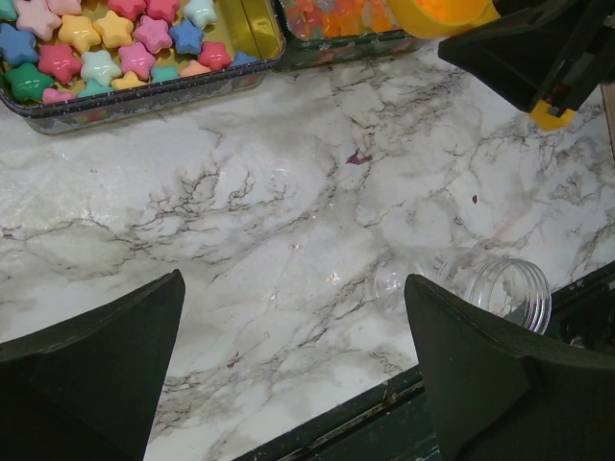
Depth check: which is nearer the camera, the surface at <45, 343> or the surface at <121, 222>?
The surface at <45, 343>

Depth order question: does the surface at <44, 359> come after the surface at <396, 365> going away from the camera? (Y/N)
N

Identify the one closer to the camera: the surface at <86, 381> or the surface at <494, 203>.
The surface at <86, 381>

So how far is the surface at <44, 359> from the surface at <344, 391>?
About 11.9 in

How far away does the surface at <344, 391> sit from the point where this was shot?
About 13.3 in

